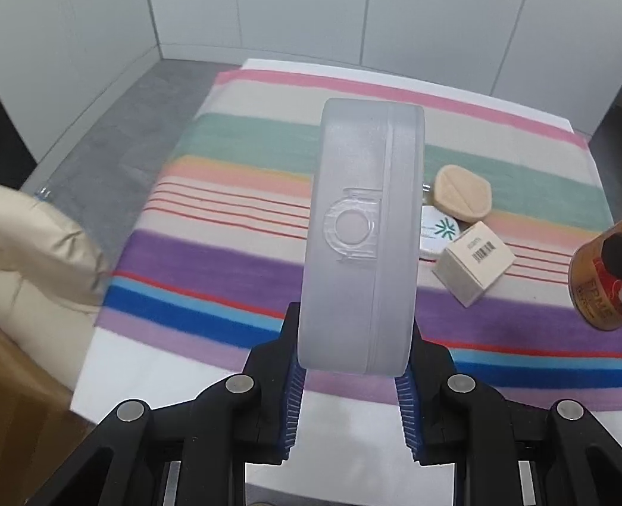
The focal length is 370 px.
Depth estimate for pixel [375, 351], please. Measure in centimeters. About 8.9 cm from the camera.
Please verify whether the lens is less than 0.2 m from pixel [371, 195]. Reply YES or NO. YES
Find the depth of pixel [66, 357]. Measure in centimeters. Approximately 33.8 cm.
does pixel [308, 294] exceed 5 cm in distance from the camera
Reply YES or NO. YES
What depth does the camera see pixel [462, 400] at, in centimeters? The camera is 7.2 cm from pixel [462, 400].
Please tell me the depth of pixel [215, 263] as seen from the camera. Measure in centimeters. It's 34.4 cm away.
